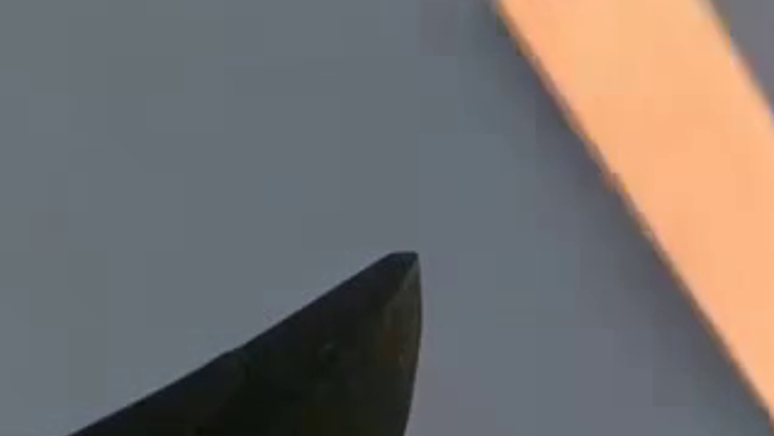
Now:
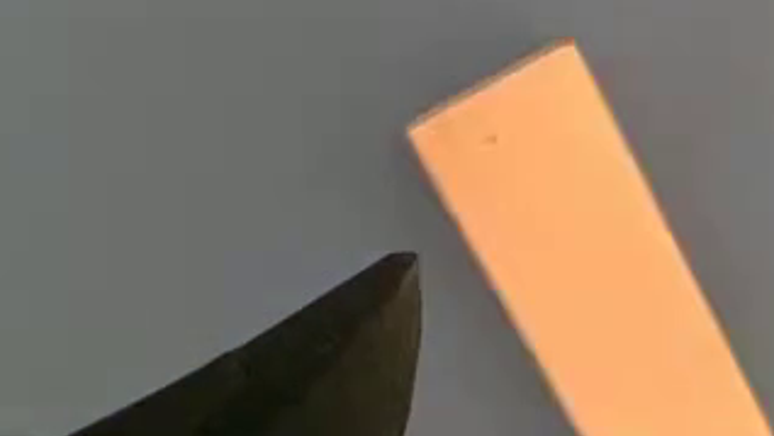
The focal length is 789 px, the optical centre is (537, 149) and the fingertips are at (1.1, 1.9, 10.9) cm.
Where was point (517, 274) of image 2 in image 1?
[609, 133]
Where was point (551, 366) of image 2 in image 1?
[658, 230]
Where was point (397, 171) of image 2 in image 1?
[486, 31]
